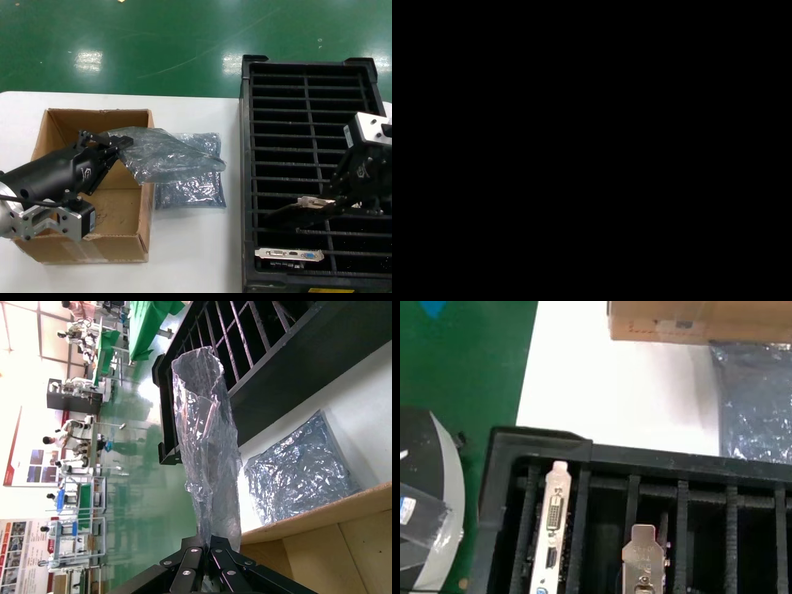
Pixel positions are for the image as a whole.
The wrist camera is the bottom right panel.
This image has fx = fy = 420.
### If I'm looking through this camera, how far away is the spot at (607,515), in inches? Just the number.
16.0

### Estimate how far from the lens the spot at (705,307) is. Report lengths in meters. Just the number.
0.451

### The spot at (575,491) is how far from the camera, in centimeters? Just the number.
33.2

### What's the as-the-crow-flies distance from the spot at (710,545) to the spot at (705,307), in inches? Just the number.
10.1

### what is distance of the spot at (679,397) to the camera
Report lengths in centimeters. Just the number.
50.1

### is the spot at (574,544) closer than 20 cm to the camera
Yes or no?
no

